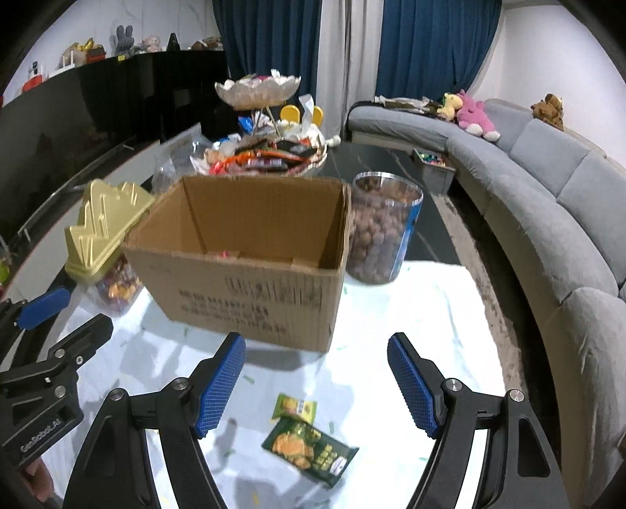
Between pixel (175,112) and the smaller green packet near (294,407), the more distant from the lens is pixel (175,112).
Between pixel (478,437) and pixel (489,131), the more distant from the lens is pixel (489,131).
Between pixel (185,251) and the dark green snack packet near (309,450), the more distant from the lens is pixel (185,251).
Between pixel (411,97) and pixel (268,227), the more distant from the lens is pixel (411,97).
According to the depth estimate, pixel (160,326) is 11.4 in from the camera.
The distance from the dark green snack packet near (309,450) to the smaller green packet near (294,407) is 2.0 in.
